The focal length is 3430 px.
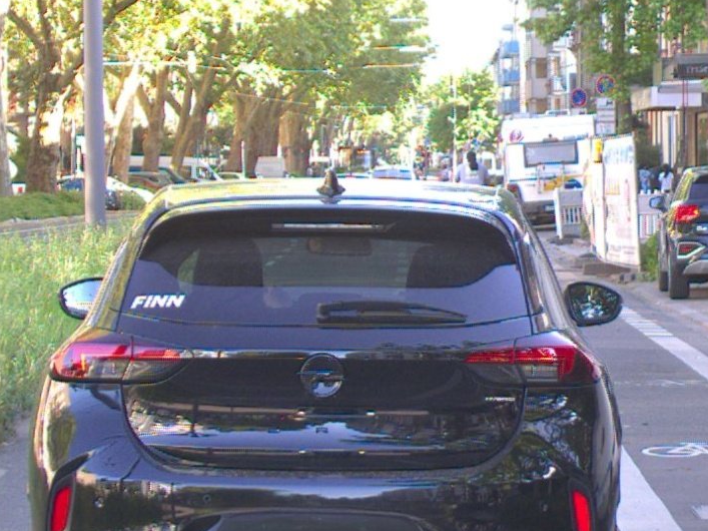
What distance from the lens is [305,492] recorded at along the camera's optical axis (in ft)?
29.7

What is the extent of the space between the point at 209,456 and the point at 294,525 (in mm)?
290

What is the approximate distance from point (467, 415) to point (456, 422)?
41 mm

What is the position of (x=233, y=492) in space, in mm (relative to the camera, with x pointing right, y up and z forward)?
(-316, -592, 9051)

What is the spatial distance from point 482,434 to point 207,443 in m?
0.72

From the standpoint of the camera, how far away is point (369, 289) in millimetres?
9394

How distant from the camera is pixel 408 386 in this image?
9014 millimetres

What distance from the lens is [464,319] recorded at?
30.4 feet

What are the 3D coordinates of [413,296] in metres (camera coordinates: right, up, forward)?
(0.16, -0.08, 9.44)

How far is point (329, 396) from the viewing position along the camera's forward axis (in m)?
8.93

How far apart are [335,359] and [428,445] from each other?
341mm

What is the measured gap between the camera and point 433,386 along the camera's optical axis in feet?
29.7

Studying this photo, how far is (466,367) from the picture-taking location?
29.9ft

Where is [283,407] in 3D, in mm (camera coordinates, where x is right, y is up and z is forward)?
(-184, -369, 8995)

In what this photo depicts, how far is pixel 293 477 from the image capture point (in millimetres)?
8999

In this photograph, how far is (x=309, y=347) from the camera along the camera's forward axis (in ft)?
30.1

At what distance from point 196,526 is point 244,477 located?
181 mm
